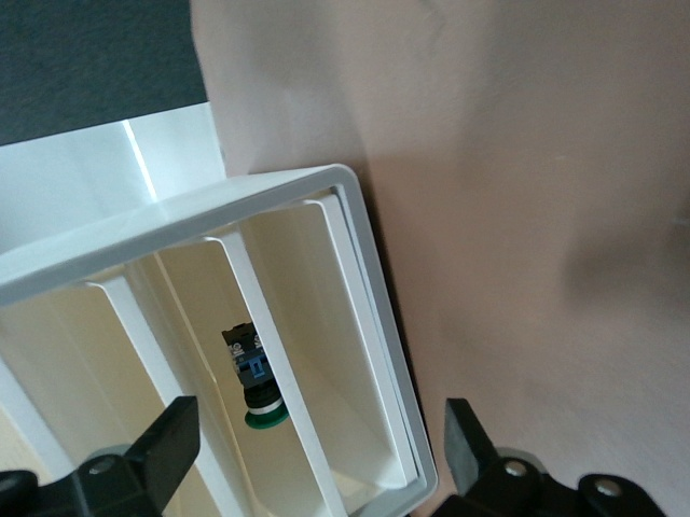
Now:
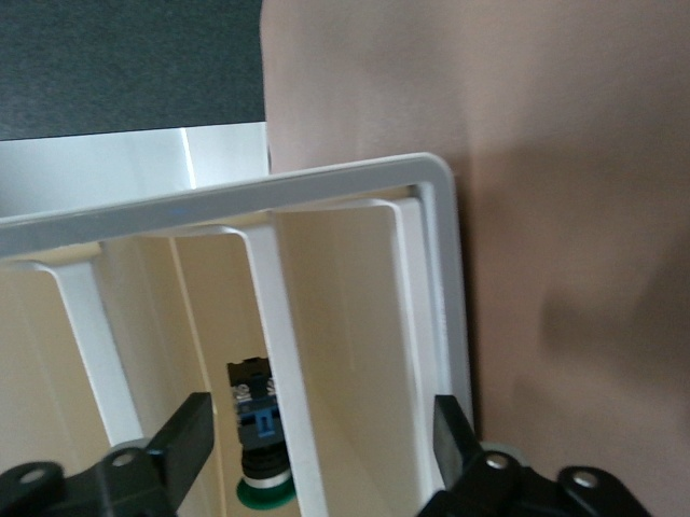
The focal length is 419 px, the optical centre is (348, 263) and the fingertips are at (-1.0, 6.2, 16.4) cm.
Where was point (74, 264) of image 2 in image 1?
[113, 278]
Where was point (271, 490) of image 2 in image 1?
[269, 414]
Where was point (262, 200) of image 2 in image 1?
[229, 215]
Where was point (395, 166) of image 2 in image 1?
[316, 176]
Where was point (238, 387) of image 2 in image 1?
[233, 345]
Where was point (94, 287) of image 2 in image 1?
[129, 291]
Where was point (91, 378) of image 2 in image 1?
[139, 354]
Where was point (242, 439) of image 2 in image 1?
[242, 381]
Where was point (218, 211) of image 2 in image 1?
[201, 228]
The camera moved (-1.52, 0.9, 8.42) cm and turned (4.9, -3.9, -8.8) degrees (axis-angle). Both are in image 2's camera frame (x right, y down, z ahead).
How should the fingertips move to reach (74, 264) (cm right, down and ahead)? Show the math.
Same point in image 1: (113, 278)
Lens distortion: small
Corrected for the turn = (113, 278) rotated by (-4.9, 3.9, 8.8) degrees = (146, 280)
Parallax in x = 146 - 74 = 72 px
Pixels from centre = 146 - 348 = -202 px
Depth = (focal length * move right - pixels from centre * move ahead) / parallax = (419 * (-1.52) - (-202) * 8.42) / 72 = (-636.88 - (-1700.84)) / 72 = 1063.96 / 72 = 14.8 cm
Right of the camera = (x - centre x) * depth / focal length = (74 - 348) * 14.8 / 419 = -9.7 cm
Down from the camera = (y - centre y) * depth / focal length = (264 - 263) * 14.8 / 419 = 0.0 cm
From the fingertips = (right, down, depth) - fingertips = (-9.7, 0.0, 14.8) - (-1.0, 6.2, 16.4) = (-8.7, -6.2, -1.6) cm
Is that point where the fingertips would close? no
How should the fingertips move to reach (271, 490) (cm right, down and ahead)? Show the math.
Same point in image 1: (269, 414)
Lens distortion: small
Corrected for the turn = (269, 414) rotated by (-4.9, 3.9, 8.8) degrees = (271, 441)
Parallax in y = 441 - 490 = -49 px
Pixels from centre = 441 - 263 = 178 px
Depth = (focal length * move down - pixels from centre * move ahead) / parallax = (419 * 0.9 - 178 * 8.42) / (-49) = (377.1 - 1498.76) / (-49) = -1121.66 / (-49) = 22.9 cm
Right of the camera ≈ -4.3 cm
Down from the camera ≈ 12.6 cm
From the fingertips = (right, down, depth) - fingertips = (-4.3, 12.6, 22.9) - (-1.0, 6.2, 16.4) = (-3.3, 6.4, 6.5) cm
Is that point where the fingertips would close? no
